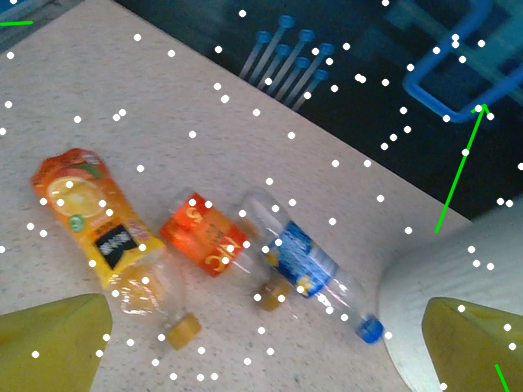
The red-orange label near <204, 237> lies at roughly 12 in from the camera.
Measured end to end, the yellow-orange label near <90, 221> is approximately 5 in.
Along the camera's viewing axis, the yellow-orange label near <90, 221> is 11 in out.
